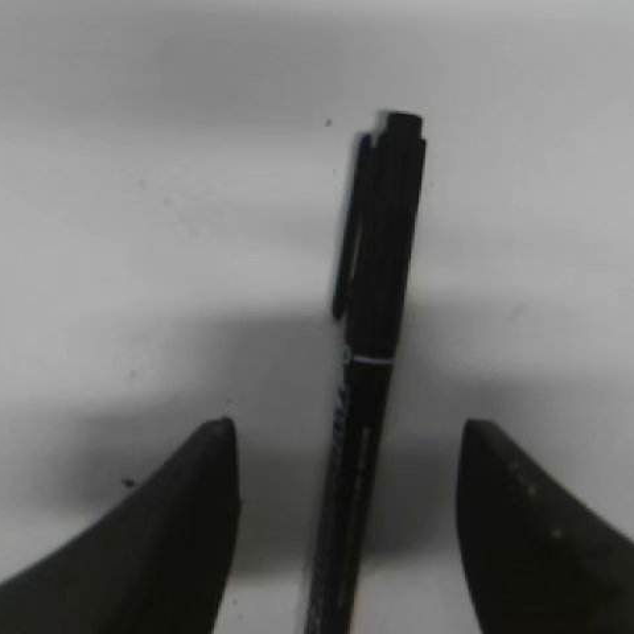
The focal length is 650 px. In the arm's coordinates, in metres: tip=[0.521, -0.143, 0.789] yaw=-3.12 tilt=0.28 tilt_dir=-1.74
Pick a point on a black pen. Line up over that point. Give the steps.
Black pen: pixel (373, 358)
Where the gripper would land: (343, 458)
Gap right in the picture ≈ 0.005 m
Gap up in the picture ≈ 0.021 m
Picture right, in the arm's axes = (cos(yaw), sin(yaw)) = (cos(-3.12), sin(-3.12)) = (-1.000, -0.022)
Picture up, in the arm's axes = (-sin(yaw), cos(yaw)) = (0.022, -1.000)
Move = gap right · picture right + gap up · picture up = 0.005 · (-1.000, -0.022) + 0.021 · (0.022, -1.000) = (-0.005, -0.021) m
Target = tip + move = (0.521, -0.143) + (-0.005, -0.021) = (0.516, -0.164) m
Distance to move = √((-0.005)² + (-0.021)²) = 0.022 m
Lined up to begin with (within 0.02 m)? 0.022 ≥ 0.02, so no
